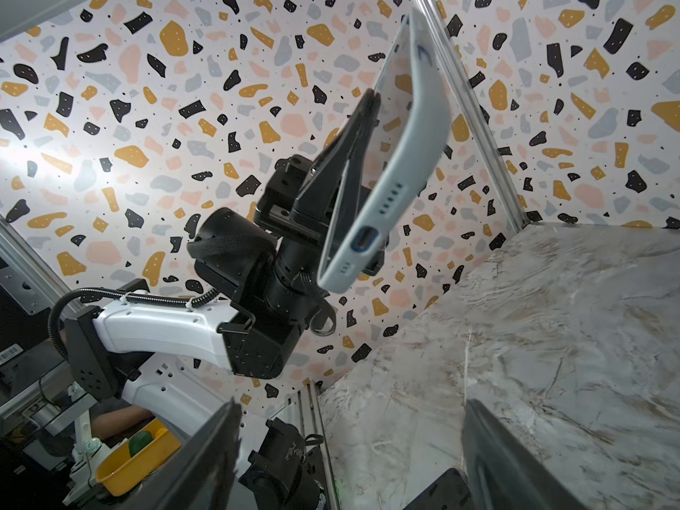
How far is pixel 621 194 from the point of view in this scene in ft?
1.81

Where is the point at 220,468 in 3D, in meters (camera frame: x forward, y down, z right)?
(0.082, 0.056, -0.033)

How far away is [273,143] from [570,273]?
0.69 meters

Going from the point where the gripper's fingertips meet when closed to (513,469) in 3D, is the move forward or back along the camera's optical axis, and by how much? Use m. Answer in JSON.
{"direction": "back", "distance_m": 0.030}

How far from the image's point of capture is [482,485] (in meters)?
0.08

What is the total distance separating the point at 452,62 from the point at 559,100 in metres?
0.27

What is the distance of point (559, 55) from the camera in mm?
515

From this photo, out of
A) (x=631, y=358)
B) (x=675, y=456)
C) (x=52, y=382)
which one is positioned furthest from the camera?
(x=52, y=382)

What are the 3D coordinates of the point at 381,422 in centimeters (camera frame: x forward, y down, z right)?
(52.0, 28.5, 7.7)

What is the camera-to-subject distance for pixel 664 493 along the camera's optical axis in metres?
0.26

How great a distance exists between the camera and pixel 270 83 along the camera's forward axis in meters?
0.68

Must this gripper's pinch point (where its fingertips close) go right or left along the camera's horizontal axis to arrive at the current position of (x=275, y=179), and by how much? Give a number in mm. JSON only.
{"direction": "left", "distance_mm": 52}

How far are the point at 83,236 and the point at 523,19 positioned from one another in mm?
989

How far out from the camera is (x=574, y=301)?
48.4 centimetres

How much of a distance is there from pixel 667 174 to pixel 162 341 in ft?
2.66

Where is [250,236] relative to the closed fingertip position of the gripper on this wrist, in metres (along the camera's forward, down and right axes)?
(0.173, -0.065, -0.085)

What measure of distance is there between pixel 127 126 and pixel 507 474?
2.674 ft

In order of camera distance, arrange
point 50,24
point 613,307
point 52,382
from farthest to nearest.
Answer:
point 52,382
point 50,24
point 613,307

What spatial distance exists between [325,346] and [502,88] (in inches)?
28.96

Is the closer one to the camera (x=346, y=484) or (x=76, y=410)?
(x=346, y=484)

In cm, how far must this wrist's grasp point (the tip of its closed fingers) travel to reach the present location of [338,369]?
72.4

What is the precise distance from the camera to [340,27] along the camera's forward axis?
0.69 meters

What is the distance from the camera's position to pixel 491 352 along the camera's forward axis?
0.50 metres

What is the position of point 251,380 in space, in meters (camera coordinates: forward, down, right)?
(0.738, 0.297, -0.223)

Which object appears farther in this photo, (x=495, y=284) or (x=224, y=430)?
(x=495, y=284)

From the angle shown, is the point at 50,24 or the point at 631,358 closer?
the point at 631,358

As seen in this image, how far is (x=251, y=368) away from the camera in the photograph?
0.979 feet
